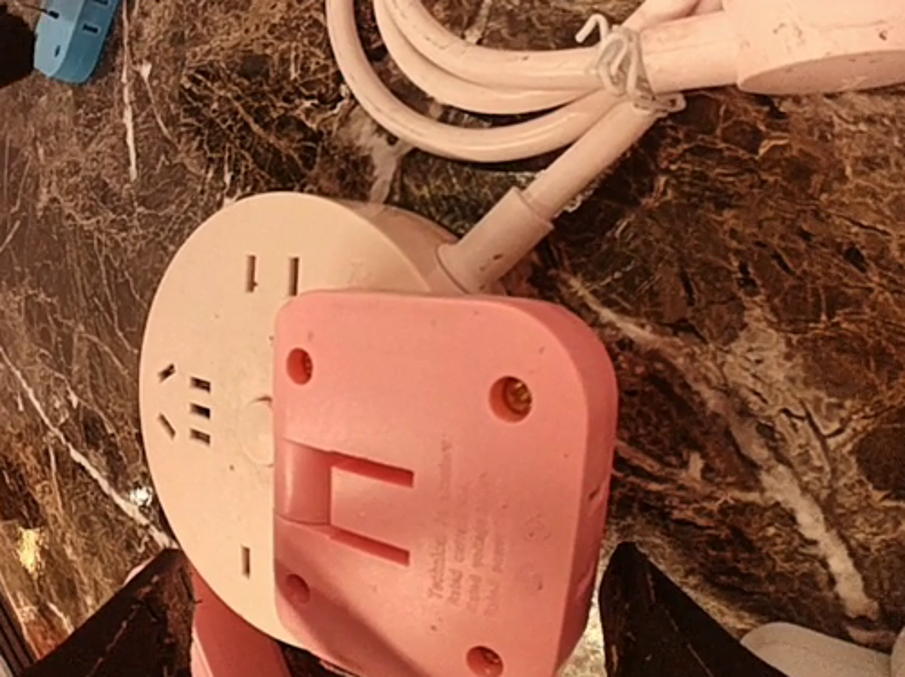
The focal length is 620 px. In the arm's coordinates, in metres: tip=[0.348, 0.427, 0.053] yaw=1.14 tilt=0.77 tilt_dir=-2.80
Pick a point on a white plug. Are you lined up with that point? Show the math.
White plug: pixel (848, 17)
Going straight down, the gripper lands at: (397, 584)
Offset right in the picture ≈ 0.071 m
Offset up in the picture ≈ 0.081 m
Picture right, in the arm's axes = (cos(yaw), sin(yaw)) = (cos(1.14), sin(1.14)) = (0.418, 0.909)
Picture up, in the arm's axes = (-sin(yaw), cos(yaw)) = (-0.909, 0.418)
Move = offset right · picture right + offset up · picture up = 0.071 · (0.418, 0.909) + 0.081 · (-0.909, 0.418) = (-0.044, 0.098) m
Goal = tip + move = (0.348, 0.427) + (-0.044, 0.098) = (0.304, 0.525) m
Length of the move = √((-0.044)² + 0.098²) = 0.107 m
Lined up (within 0.02 m)? 0.107 ≥ 0.02, so no
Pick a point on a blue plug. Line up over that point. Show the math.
Blue plug: pixel (80, 2)
Going straight down, the gripper lands at: (397, 584)
Offset right in the picture ≈ -0.171 m
Offset up in the picture ≈ 0.173 m
Picture right, in the arm's axes = (cos(yaw), sin(yaw)) = (cos(1.14), sin(1.14)) = (0.418, 0.909)
Picture up, in the arm's axes = (-sin(yaw), cos(yaw)) = (-0.909, 0.418)
Move = offset right · picture right + offset up · picture up = -0.171 · (0.418, 0.909) + 0.173 · (-0.909, 0.418) = (-0.229, -0.083) m
Goal = tip + move = (0.348, 0.427) + (-0.229, -0.083) = (0.119, 0.344) m
Length of the move = √((-0.229)² + (-0.083)²) = 0.244 m
Already lined up (within 0.02 m)? 0.244 ≥ 0.02, so no
